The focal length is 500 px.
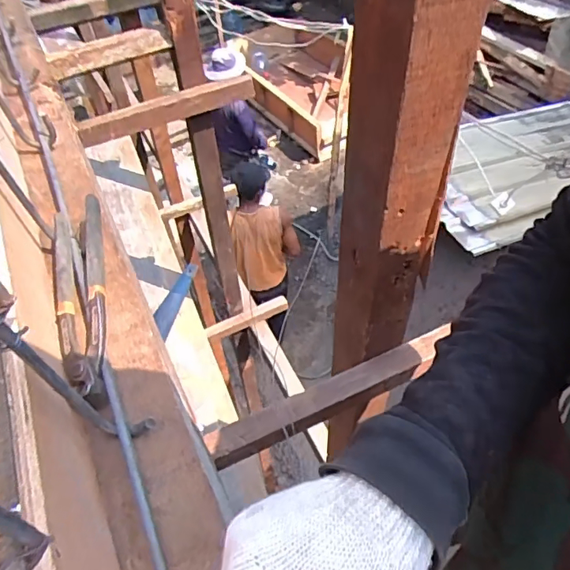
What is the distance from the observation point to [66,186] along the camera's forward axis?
0.618 meters

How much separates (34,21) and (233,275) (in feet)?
2.701

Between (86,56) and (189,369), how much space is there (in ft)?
2.643

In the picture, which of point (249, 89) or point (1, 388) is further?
point (249, 89)

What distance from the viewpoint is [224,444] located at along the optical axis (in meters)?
0.520

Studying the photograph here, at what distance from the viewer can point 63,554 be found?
0.885 ft

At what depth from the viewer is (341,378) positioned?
0.563 meters

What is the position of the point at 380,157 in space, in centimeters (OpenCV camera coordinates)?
(7.2, -9.6, 37.9)

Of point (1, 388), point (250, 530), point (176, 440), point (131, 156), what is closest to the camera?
point (250, 530)

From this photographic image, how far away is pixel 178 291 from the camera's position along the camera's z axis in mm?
1618

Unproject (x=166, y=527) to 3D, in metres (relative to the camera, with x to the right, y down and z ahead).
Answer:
(-0.083, 0.171, 0.355)

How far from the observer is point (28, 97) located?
0.728 meters

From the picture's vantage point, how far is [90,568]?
0.292 metres

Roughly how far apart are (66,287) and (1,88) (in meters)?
0.499

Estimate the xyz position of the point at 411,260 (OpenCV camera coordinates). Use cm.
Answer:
(11.6, -2.3, 46.0)

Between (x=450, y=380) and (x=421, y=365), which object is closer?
(x=450, y=380)

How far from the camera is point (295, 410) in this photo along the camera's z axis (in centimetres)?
54.3

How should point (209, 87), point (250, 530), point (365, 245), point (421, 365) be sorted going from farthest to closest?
point (209, 87)
point (421, 365)
point (365, 245)
point (250, 530)

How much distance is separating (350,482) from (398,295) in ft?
0.933

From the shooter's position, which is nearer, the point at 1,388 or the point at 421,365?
the point at 1,388

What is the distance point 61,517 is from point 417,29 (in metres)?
0.343

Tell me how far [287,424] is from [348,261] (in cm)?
18.4

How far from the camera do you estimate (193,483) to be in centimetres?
37.2
